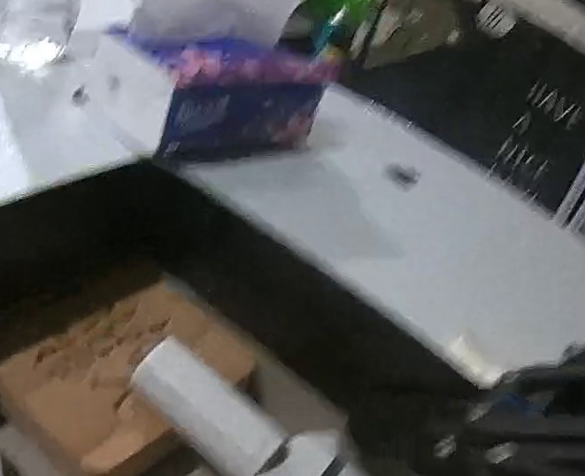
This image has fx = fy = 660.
Subtracting the depth of the spot at 65,141 from that of the spot at 584,213 gives 101.8 centimetres.
Subtracting the depth of the spot at 464,344 from that of the spot at 491,25 gives 112.5 centimetres.
Subtracting the depth of the spot at 90,289 from that of the spot at 409,218 gives 17.0 centimetres.
The segment joining the spot at 584,213 and the spot at 491,25 has a length of 46.3 centimetres.
The depth of the spot at 446,277 is 35.0 centimetres.
The actual distance between the spot at 65,141 and the spot at 409,218 is close to 20.1 centimetres.
